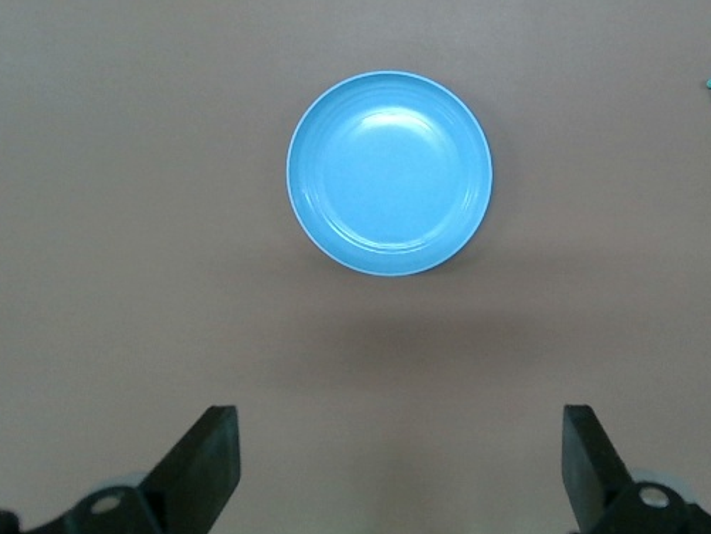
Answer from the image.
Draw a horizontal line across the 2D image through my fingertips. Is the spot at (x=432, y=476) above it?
No.

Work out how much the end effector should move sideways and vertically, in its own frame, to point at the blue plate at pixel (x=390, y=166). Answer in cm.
Shift 3.6 centimeters to the left and 7.0 centimeters up.

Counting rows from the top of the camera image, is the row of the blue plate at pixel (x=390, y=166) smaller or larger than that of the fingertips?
The row number is smaller for the blue plate at pixel (x=390, y=166).

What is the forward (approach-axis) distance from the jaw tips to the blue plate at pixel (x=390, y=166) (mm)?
It's 388 millimeters.

